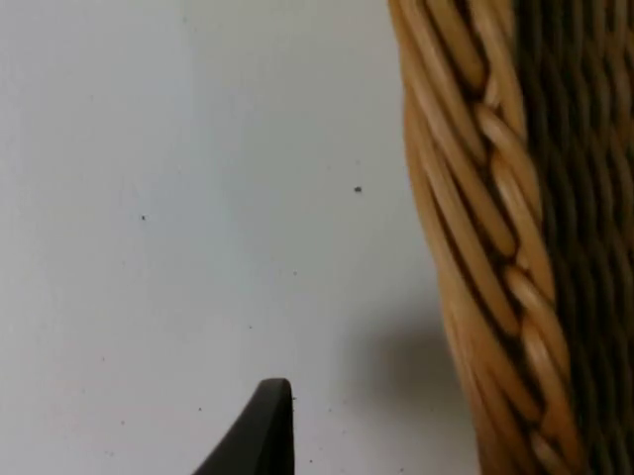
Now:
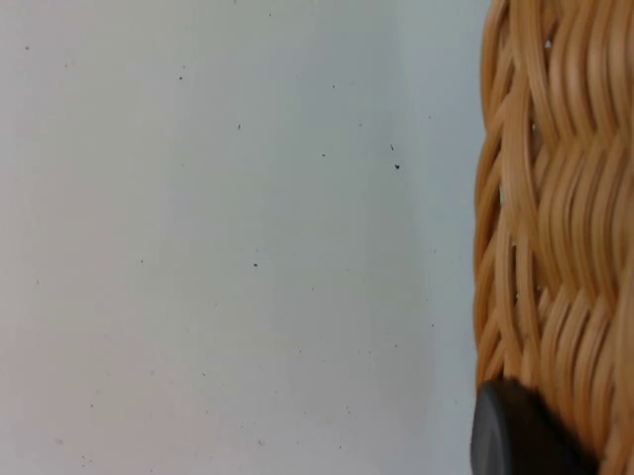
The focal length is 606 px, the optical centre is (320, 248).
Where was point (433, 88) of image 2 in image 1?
out of view
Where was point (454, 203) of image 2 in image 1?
out of view
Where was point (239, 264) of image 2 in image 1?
[330, 194]
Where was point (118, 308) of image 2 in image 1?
[117, 310]
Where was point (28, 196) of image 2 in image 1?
out of view
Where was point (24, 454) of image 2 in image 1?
out of view
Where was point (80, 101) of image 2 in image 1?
out of view
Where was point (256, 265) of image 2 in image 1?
[363, 191]
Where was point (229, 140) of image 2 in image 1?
out of view
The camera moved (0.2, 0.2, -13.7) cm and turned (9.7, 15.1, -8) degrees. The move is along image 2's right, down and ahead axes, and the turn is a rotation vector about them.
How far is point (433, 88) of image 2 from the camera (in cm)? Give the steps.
Same point in image 1: out of view, so can't triangulate
Depth ≈ 33.0 cm
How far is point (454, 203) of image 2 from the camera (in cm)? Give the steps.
Same point in image 1: out of view, so can't triangulate
Depth ≈ 33.4 cm
